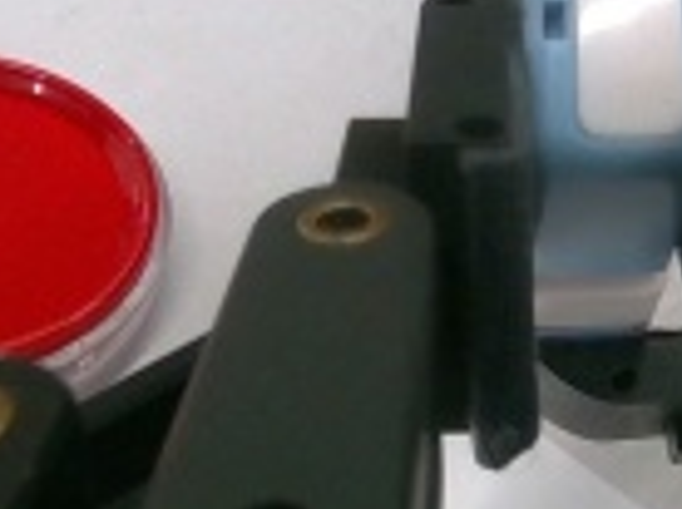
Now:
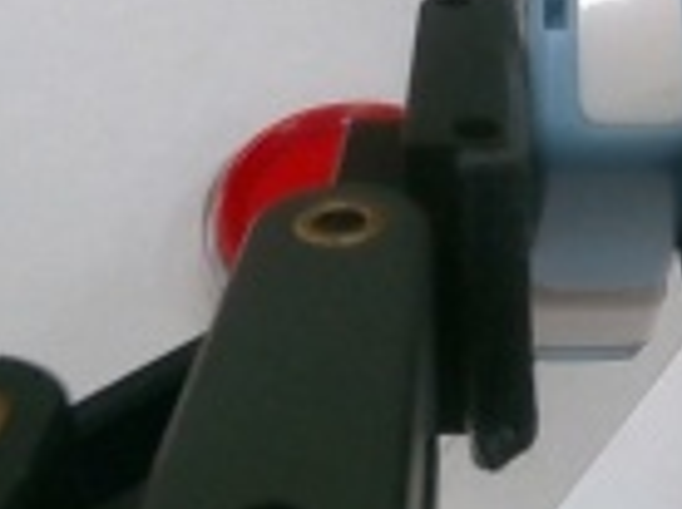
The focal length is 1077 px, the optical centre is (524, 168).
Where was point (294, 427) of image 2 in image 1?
on the gripper
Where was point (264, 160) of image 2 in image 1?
out of view
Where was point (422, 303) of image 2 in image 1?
on the gripper
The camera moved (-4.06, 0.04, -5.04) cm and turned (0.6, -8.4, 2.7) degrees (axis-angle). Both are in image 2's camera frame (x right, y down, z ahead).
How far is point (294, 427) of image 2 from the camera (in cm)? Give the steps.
Match in image 1: it moves with the camera, so can't triangulate
Depth ≈ 5.9 cm
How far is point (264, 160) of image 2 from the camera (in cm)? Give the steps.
Match in image 1: out of view, so can't triangulate
Depth ≈ 26.2 cm
